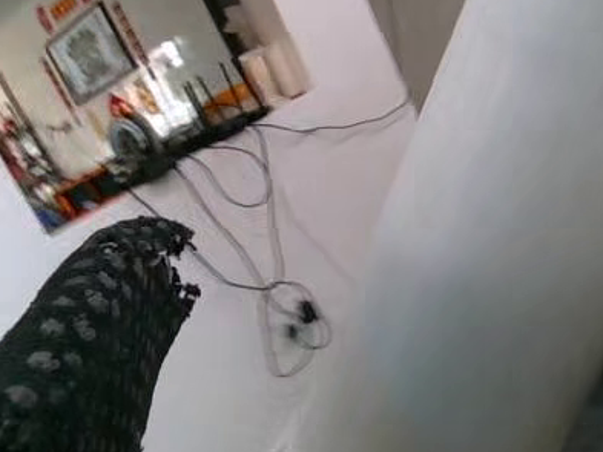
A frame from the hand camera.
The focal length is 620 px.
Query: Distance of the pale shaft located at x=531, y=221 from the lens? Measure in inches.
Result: It's 2.7 in away.
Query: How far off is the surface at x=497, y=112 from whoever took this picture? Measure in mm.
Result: It's about 69 mm away.
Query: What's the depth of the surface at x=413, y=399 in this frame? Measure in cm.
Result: It's about 7.5 cm away.
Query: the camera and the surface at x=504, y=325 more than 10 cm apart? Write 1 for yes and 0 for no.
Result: 0
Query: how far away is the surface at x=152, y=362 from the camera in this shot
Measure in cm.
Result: 7.9 cm, roughly.
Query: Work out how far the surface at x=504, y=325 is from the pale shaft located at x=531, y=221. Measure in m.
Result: roughly 0.012 m
